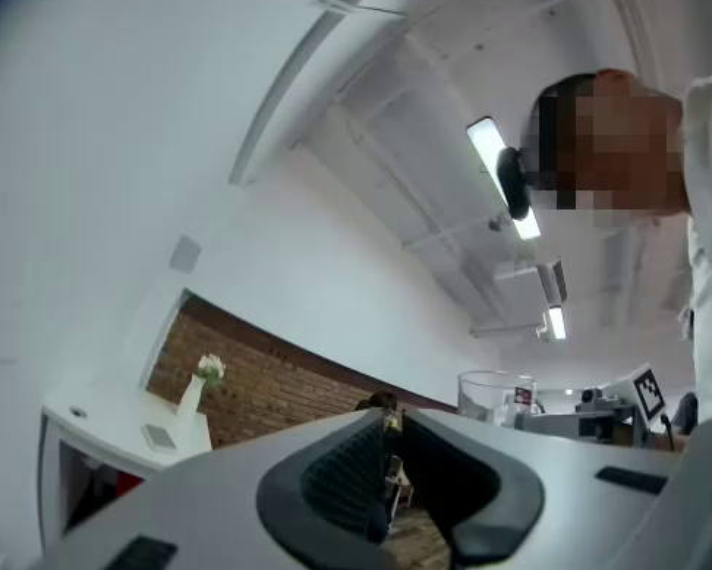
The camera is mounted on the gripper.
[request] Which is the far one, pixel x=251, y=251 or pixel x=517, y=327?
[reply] pixel x=517, y=327
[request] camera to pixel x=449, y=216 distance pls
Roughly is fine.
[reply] 8 feet
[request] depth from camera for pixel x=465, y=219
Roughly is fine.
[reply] 8 feet
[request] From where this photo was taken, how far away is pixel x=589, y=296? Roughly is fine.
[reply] 8 feet
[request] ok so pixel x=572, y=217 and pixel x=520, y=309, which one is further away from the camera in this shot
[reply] pixel x=520, y=309
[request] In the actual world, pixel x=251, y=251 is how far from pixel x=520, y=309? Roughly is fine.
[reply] 10 feet
